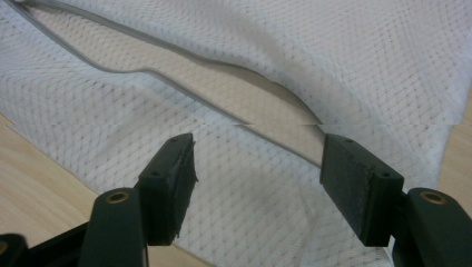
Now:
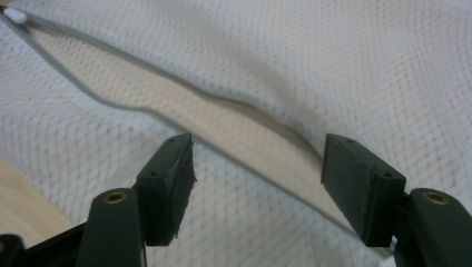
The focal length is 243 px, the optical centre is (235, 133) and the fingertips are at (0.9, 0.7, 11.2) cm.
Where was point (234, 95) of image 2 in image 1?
[227, 57]
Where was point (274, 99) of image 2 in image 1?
[265, 59]
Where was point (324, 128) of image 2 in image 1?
[313, 84]
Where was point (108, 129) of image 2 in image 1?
[112, 88]
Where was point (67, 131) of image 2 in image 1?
[74, 92]
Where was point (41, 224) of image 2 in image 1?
[51, 182]
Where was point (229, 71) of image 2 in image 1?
[223, 37]
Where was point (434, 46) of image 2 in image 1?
[417, 8]
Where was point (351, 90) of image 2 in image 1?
[338, 51]
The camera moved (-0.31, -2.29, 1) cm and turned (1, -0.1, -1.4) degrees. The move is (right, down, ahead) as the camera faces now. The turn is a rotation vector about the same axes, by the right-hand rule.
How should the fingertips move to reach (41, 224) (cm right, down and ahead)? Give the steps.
Same point in image 1: (51, 182)
Lens distortion: small
Without the rotation = (51, 182) rotated by (-1, 0.1, 1.4) degrees = (50, 182)
Disparity in y = 182 − 224 = -42 px
Pixels from centre = 182 − 133 = 49 px
Depth = (focal length × move down − pixels from centre × move ahead) ÷ disparity = (243 × (-2.29) − 49 × 1) ÷ (-42) = (-556.47 − 49) ÷ (-42) = -605.47 ÷ (-42) = 14.4 cm
Right of the camera = (x − centre x) × depth ÷ focal length = (41 − 235) × 14.4 ÷ 243 = -11.5 cm
Down from the camera = (y − centre y) × depth ÷ focal length = (224 − 133) × 14.4 ÷ 243 = 5.4 cm
Offset = (right, down, depth) − fingertips = (-11.5, 5.4, 14.4) − (0.9, 0.7, 11.2) = (-12.4, 4.7, 3.2) cm
Between the fingers? no
